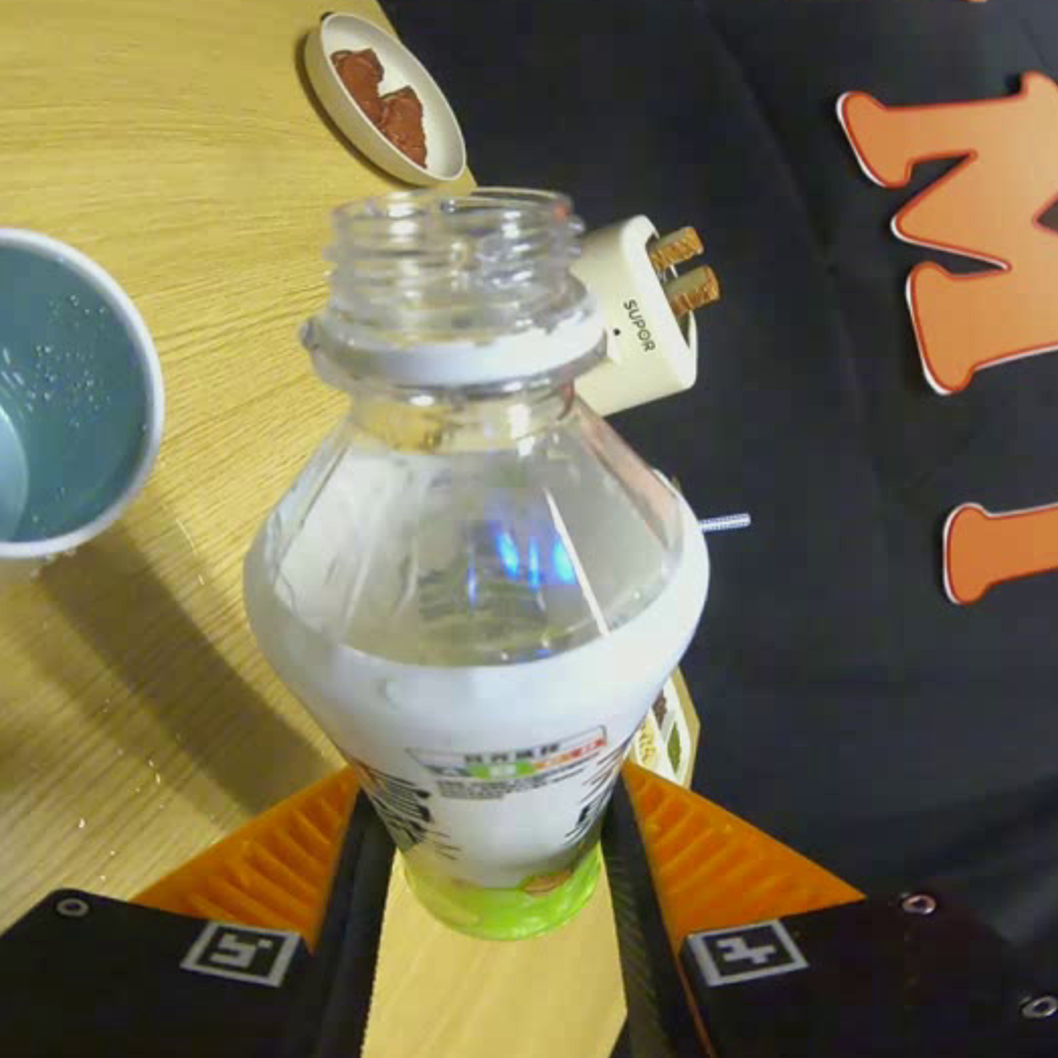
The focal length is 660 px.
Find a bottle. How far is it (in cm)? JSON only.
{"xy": [476, 553], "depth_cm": 7.3}
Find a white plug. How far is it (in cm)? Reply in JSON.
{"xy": [642, 314], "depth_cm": 36.8}
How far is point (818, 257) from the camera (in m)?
0.54
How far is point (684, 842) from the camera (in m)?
0.10
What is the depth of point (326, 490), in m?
0.08
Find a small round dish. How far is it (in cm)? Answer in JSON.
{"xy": [387, 100], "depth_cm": 47.6}
